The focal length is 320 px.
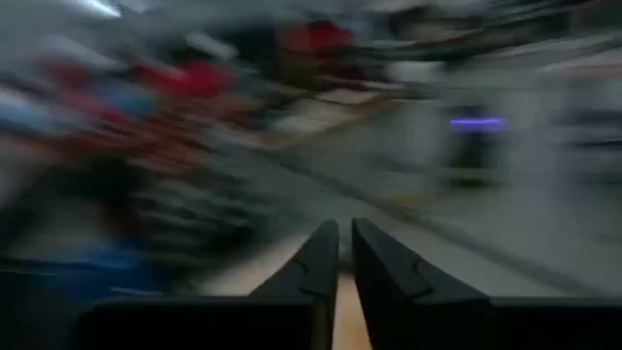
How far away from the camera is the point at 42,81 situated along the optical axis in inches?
100.44

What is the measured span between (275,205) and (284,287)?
2.671m

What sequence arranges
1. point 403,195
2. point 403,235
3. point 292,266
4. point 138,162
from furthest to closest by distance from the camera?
point 403,195 → point 138,162 → point 403,235 → point 292,266

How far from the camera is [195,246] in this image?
7.411ft

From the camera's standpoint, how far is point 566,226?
1898 mm

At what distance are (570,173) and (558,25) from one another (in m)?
1.216

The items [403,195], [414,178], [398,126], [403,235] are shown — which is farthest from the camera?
[398,126]

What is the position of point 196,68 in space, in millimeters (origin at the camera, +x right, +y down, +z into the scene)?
(-971, -911, 2631)

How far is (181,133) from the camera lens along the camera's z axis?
2.460m

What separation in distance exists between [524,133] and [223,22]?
3005 millimetres

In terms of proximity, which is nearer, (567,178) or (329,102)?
(567,178)

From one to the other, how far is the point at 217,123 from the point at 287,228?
3.531 ft

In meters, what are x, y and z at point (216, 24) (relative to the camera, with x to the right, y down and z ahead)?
(-0.971, -1.536, 3.155)

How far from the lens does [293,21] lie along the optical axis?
3273mm

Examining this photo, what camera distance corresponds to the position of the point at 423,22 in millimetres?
3256

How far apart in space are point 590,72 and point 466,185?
1.158 m

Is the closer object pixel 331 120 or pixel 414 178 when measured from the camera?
pixel 414 178

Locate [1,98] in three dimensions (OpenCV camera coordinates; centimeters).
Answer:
(-221.1, -55.8, 222.3)

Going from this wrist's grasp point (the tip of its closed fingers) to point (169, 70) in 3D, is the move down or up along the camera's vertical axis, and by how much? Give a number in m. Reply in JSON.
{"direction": "up", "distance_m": 0.896}

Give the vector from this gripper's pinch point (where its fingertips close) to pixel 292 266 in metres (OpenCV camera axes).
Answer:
(-0.015, 0.002, -0.039)

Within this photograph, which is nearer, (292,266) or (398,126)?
(292,266)

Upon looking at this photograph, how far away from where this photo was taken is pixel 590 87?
226.2 cm

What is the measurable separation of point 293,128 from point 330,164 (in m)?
0.530

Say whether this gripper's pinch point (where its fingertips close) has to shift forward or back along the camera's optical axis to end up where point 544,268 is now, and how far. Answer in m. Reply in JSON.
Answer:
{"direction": "forward", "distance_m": 1.537}

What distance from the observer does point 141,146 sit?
229.7 cm

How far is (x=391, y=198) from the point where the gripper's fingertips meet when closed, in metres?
2.459

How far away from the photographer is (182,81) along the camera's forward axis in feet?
8.483
